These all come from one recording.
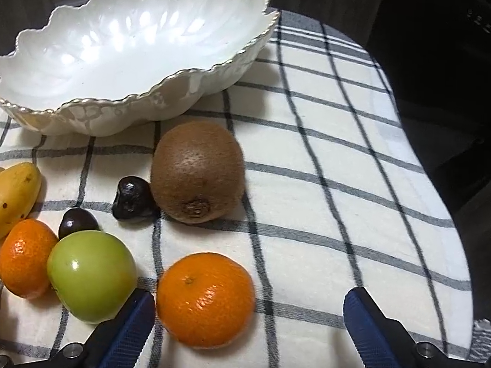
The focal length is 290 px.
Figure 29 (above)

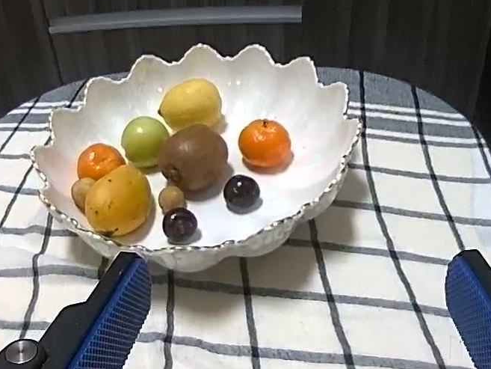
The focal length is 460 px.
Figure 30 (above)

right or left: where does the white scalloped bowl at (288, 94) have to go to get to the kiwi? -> left
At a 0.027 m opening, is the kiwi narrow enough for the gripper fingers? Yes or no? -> no
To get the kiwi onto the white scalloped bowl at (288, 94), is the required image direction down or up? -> up
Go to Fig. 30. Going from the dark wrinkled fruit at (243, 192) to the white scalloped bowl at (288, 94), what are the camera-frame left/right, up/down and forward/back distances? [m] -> right: 0.036, then up: 0.088, then forward: 0.094
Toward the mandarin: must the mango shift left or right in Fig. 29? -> right
